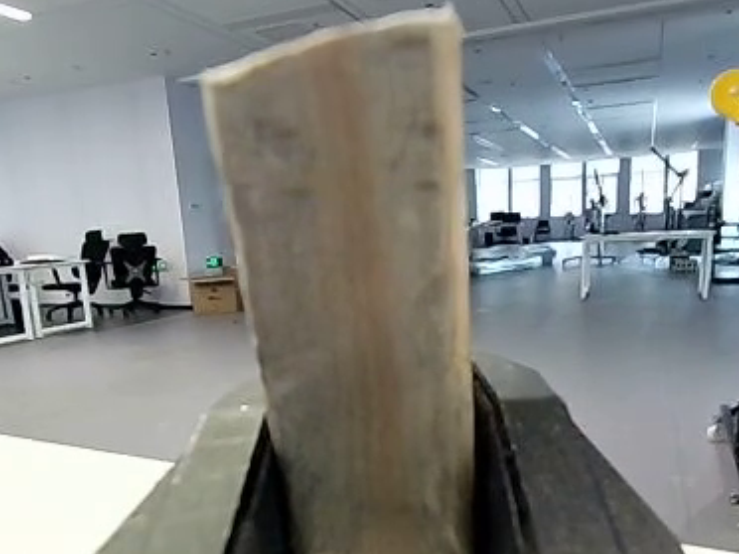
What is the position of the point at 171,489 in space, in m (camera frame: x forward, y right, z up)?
(0.064, -0.022, -0.023)

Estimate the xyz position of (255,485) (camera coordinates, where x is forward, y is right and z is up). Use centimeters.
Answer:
(6.6, -1.3, -2.3)

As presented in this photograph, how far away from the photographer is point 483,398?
0.076 metres

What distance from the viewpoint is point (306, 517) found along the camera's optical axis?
0.070 metres

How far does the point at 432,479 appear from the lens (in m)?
0.068

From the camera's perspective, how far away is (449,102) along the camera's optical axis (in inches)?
2.47

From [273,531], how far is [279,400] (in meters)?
0.016

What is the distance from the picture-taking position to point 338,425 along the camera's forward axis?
2.61 inches

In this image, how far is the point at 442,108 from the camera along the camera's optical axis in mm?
62

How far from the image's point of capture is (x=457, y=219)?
0.064 m

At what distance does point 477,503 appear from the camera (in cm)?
7.1

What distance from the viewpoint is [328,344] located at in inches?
2.54

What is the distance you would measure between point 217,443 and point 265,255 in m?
0.024

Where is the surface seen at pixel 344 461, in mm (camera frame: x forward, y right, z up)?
(67, -3, -21)
